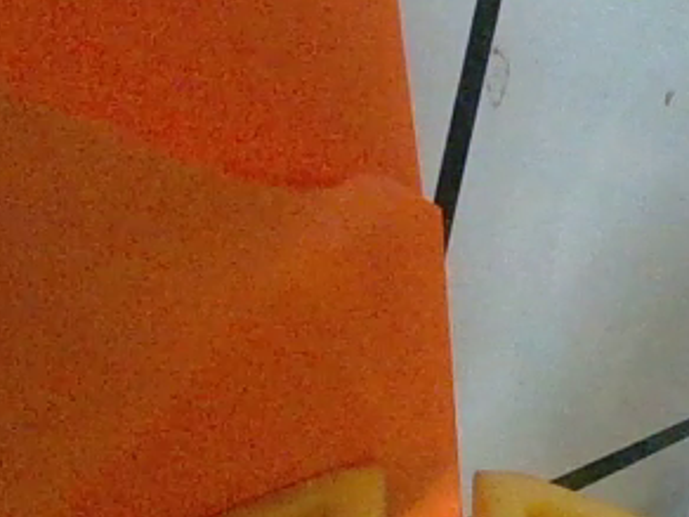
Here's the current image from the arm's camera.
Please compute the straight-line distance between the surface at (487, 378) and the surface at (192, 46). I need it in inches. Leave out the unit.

2.4

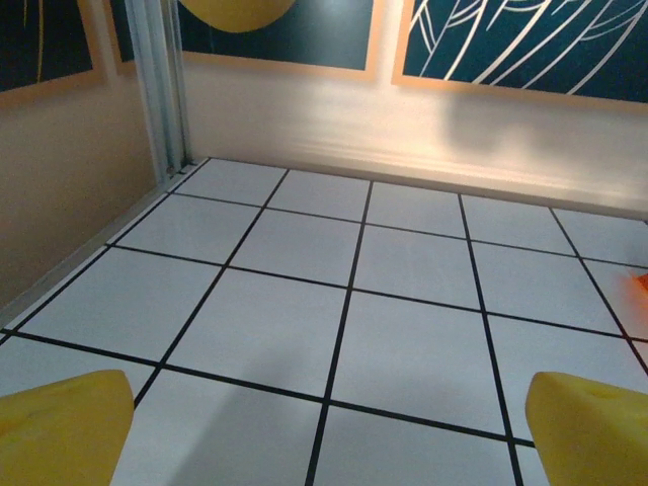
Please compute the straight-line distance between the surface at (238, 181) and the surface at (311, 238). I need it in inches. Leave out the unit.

5.4

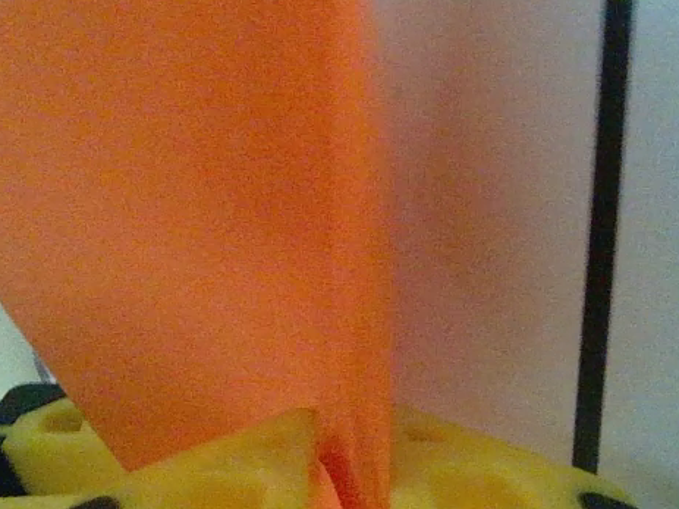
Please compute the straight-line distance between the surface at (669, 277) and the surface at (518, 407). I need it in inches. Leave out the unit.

1.3

